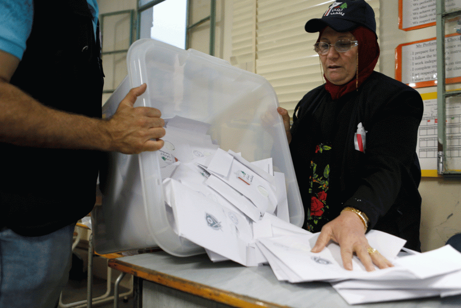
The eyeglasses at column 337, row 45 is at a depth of 125.9 centimeters.
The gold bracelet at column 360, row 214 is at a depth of 87.3 centimeters.
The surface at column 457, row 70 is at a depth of 161.1 centimeters.
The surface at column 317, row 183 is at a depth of 128.1 centimeters.
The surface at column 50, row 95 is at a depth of 84.6 centimeters.
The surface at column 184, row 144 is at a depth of 107.0 centimeters.
